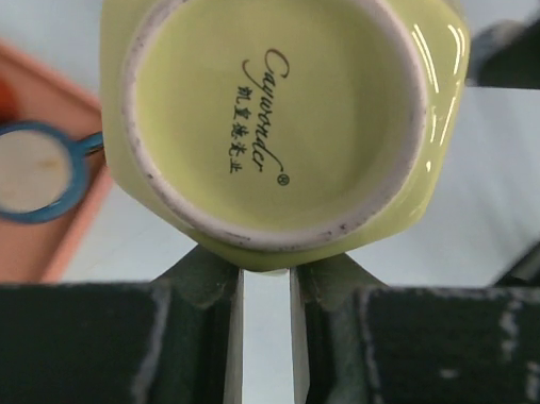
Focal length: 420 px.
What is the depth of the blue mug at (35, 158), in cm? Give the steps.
Real span ≈ 8.0 cm
Edge pixels: (25, 223), (42, 123)
Span in pixels = √((42 − 25)² + (223 − 123)²) = 101 px
Distance from the camera = focal length × real span / span in pixels = 420 × 8.0 / 101 = 33.3 cm
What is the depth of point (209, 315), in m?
0.05
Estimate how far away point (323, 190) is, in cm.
8.0
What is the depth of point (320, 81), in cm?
7.3
